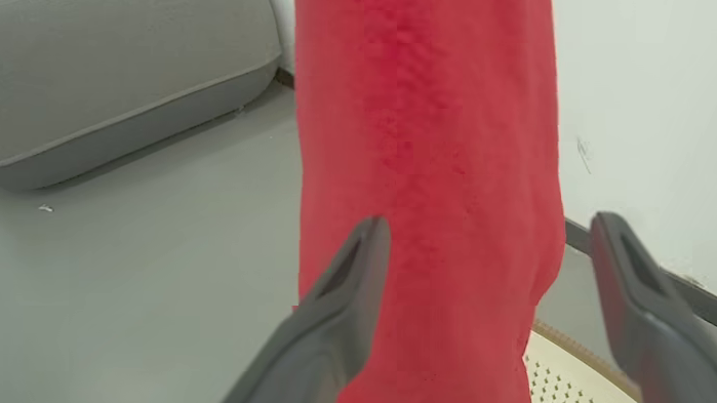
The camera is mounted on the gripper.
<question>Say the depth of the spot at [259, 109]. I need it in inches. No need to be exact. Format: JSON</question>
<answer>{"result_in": 44}</answer>
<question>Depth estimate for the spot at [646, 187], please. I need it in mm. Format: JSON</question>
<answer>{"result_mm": 574}</answer>
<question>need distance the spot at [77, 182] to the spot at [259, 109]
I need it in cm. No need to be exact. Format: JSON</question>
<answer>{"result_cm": 35}</answer>
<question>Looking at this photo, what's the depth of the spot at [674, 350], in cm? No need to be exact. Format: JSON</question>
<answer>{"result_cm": 6}</answer>
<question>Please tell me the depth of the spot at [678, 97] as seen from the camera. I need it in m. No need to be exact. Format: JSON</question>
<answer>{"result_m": 0.49}</answer>
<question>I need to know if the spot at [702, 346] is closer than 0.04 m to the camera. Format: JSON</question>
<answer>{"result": false}</answer>
